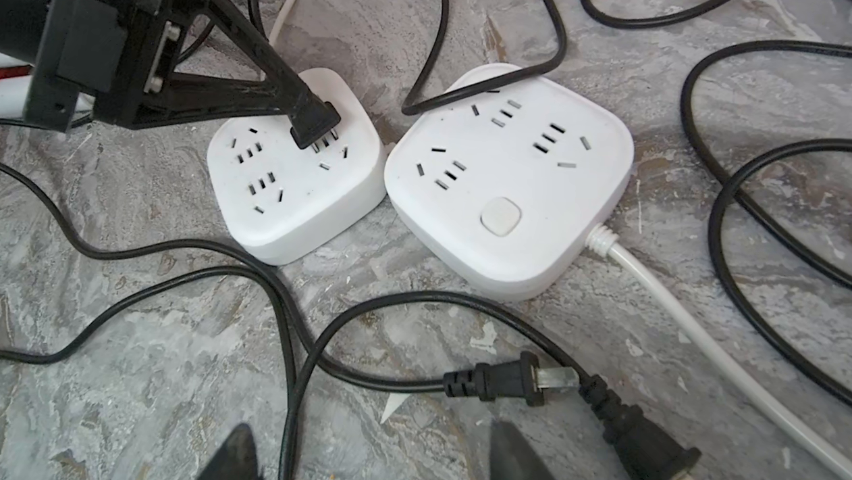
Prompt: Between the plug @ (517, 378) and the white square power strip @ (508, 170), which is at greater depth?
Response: the white square power strip

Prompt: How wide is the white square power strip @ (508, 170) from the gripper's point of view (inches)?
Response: approx. 3.8in

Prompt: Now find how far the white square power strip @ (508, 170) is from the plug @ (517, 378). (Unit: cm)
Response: approx. 8.7cm

